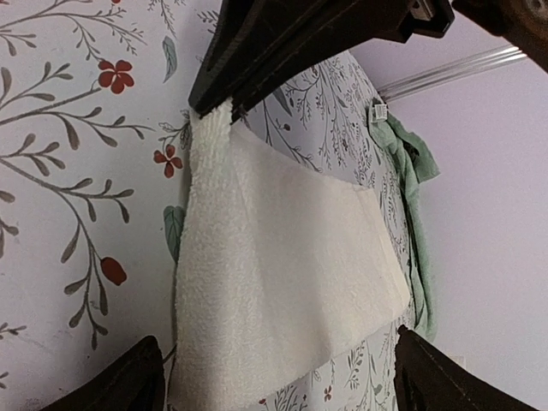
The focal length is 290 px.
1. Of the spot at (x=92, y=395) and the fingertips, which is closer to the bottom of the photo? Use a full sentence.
The spot at (x=92, y=395) is nearer the bottom of the photo than the fingertips.
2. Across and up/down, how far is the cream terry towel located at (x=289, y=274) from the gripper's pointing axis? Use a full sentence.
The sideways and vertical offset from the gripper's axis to the cream terry towel located at (x=289, y=274) is 0.007 meters right and 0.020 meters down.
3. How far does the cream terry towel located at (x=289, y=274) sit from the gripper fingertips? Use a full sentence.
From the fingertips, the distance to the cream terry towel comes to 0.073 meters.
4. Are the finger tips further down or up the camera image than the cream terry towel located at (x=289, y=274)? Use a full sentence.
In the camera image, the finger tips appear further down.
